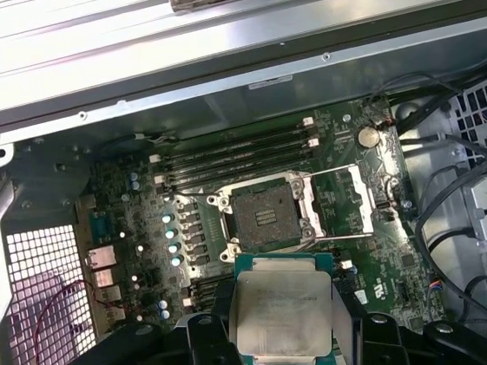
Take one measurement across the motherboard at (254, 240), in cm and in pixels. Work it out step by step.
Physical size ~ 29.8 cm
Opposite edges: (94, 271), (415, 210)
Size in the image = sqrt((415 - 94)**2 + (271 - 210)**2) = 327 px
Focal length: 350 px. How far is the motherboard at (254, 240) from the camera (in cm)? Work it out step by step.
Distance = focal length * physical size / size in the image = 350 * 29.8 / 327 = 31.9 cm
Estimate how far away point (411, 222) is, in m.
0.326
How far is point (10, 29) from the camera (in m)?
0.359
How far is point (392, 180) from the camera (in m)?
0.330
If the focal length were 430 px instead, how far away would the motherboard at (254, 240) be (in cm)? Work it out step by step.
Distance = focal length * physical size / size in the image = 430 * 29.8 / 327 = 39.2 cm
